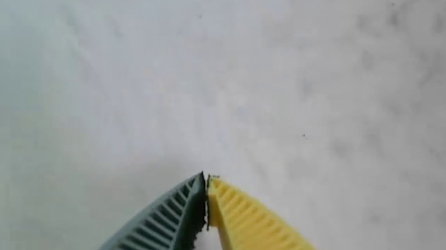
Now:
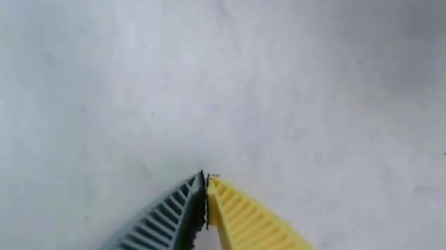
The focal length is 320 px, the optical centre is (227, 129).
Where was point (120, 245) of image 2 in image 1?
on the gripper
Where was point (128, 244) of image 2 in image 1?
on the gripper
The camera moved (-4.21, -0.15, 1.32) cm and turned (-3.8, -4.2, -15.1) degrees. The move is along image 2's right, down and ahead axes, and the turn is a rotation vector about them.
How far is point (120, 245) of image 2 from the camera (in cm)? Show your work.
Match in image 1: it moves with the camera, so can't triangulate
Depth ≈ 9.0 cm
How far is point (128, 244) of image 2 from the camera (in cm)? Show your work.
Match in image 1: it moves with the camera, so can't triangulate
Depth ≈ 8.9 cm
